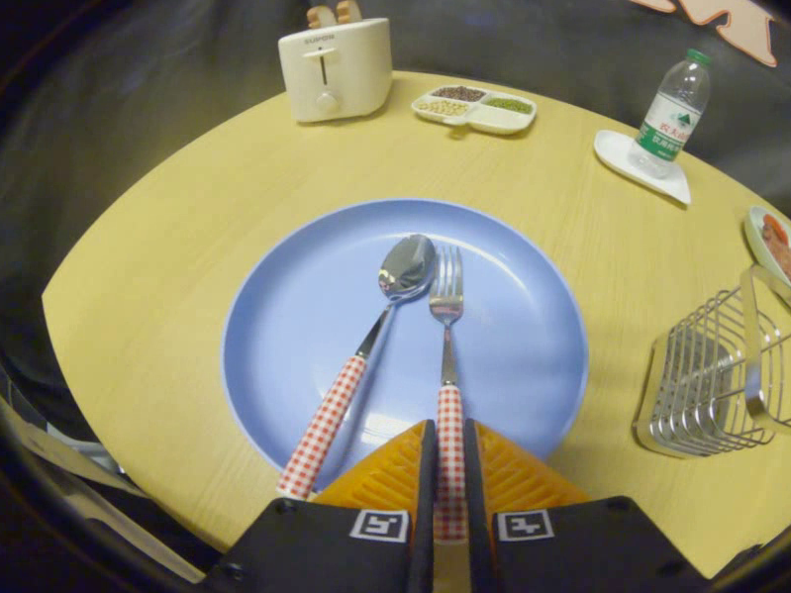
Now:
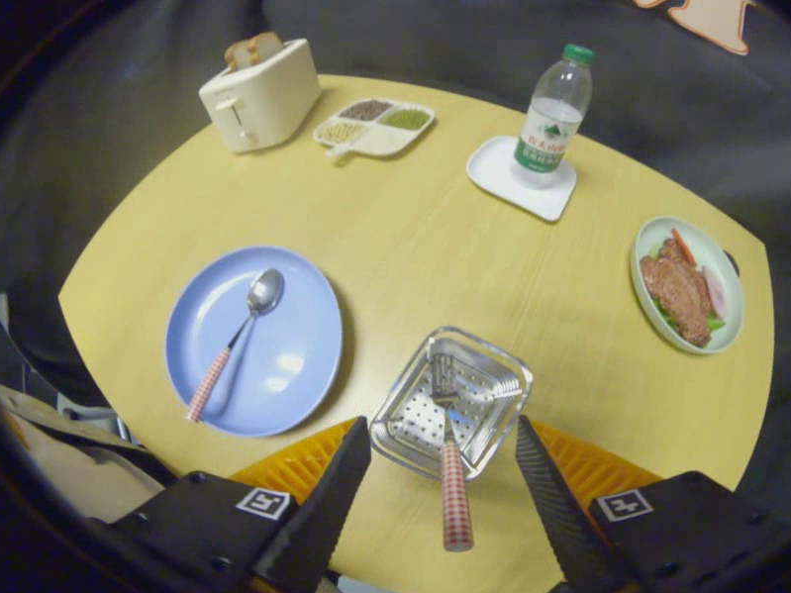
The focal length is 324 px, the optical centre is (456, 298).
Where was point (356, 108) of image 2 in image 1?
[447, 91]
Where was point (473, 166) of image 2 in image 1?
[601, 151]
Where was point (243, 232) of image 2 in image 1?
[339, 198]
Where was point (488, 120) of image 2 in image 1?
[580, 116]
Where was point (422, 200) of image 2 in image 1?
[567, 177]
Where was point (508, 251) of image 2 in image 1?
[666, 231]
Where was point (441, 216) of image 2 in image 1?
[594, 193]
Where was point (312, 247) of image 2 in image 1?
hidden
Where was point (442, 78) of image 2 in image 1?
[514, 79]
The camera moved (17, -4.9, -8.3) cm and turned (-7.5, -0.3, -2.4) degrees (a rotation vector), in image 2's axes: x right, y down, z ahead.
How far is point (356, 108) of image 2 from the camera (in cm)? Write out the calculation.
Match in image 1: (447, 91)
Lens distortion: too large to triangulate
Depth ≈ 43.6 cm
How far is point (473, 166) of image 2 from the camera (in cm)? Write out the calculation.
Match in image 1: (601, 151)
Lens distortion: too large to triangulate
Depth ≈ 39.8 cm
